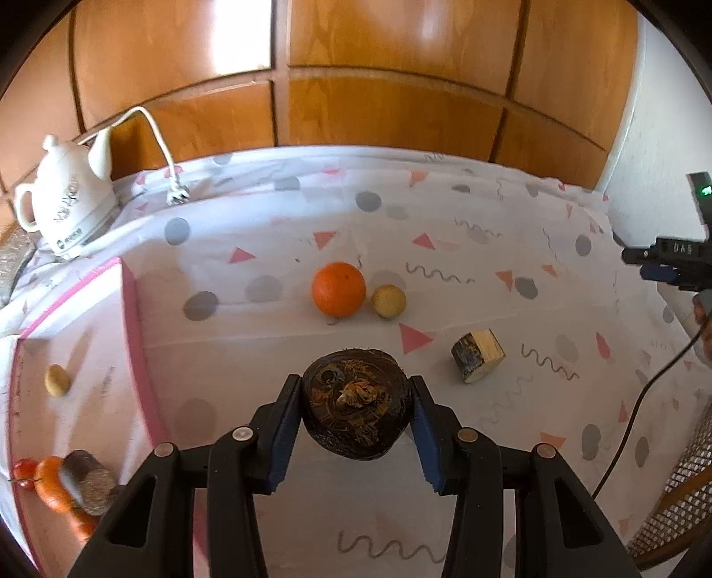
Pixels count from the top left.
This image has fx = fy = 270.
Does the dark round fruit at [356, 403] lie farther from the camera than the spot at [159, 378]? No
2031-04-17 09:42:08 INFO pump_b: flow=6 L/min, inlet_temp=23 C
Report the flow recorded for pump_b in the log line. The recorded flow is 6 L/min.
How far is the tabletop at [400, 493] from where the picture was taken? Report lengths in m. 0.124 meters
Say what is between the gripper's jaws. A dark brown, round object
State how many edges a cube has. A cube has 12 edges.
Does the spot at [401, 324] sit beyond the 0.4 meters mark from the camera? No
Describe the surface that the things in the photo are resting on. They are on a table with a white cloth patterned with grey dots, reddish triangles and squiggly lines.
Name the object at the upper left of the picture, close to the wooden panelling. A white teapot-shaped kettle
